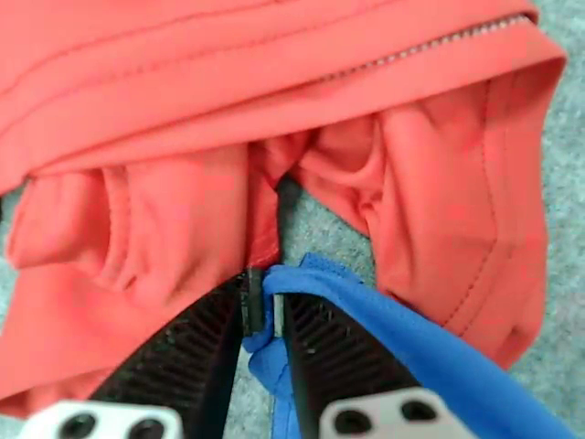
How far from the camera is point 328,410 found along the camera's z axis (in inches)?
2.90

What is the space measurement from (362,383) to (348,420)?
0.011 meters

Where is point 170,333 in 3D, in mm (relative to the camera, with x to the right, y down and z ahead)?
(-26, 28, 97)

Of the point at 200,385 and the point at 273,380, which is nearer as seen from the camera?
the point at 200,385

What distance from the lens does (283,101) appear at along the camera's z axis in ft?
0.311

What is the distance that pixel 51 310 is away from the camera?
0.101 metres

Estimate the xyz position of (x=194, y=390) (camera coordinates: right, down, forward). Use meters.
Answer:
(-0.017, 0.034, 0.082)

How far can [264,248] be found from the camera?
0.386 feet

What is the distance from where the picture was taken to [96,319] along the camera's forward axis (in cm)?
10.3

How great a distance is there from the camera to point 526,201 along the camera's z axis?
0.115 meters

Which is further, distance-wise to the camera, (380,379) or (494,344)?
(494,344)

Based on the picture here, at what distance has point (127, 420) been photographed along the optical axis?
7.1cm

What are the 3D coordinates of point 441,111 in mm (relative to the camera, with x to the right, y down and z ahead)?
(41, -26, 107)

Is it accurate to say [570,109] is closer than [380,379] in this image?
No

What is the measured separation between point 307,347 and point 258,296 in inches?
0.98

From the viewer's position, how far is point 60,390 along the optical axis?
0.345 feet

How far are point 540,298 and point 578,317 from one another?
2.2cm

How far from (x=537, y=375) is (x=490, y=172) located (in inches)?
2.61

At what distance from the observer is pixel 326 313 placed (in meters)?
0.107

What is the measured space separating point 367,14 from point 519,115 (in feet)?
0.163

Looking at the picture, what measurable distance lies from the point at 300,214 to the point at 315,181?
1.1 centimetres
